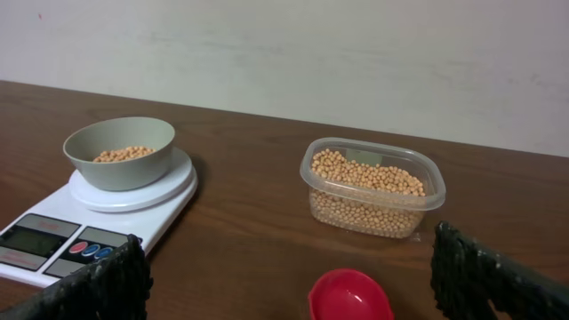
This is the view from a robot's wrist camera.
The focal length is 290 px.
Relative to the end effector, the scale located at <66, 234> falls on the left.
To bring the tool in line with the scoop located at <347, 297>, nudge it right.
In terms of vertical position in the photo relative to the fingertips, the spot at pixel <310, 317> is further down.
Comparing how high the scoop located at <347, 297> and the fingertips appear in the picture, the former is lower.
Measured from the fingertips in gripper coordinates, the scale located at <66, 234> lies 8.7 inches left, 4.7 inches down and 6.3 inches forward.
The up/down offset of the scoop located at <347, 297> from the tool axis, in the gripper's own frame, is 5.8 inches down.
